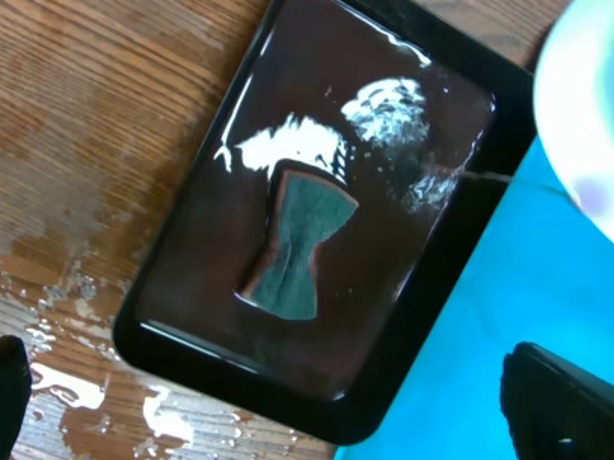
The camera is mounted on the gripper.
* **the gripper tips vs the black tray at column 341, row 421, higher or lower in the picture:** higher
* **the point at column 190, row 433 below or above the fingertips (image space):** below
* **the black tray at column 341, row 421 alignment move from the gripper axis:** 5.2 centimeters to the right, then 22.2 centimeters down
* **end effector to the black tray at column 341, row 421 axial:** 16.4 centimeters
